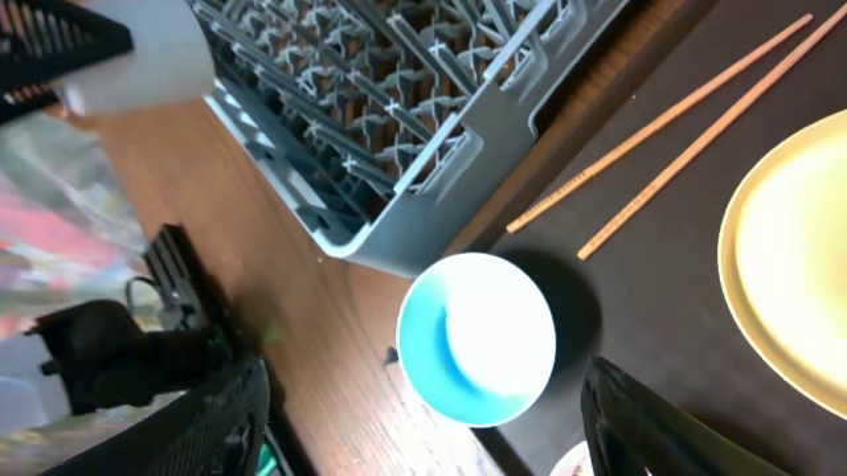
Looking at the gripper, is the yellow plate at (784, 229) off to its left or its right? Right
The yellow plate at (784, 229): still ahead of the fingertips after they advance 0.3 m in the direction they face? Reply YES or NO. NO
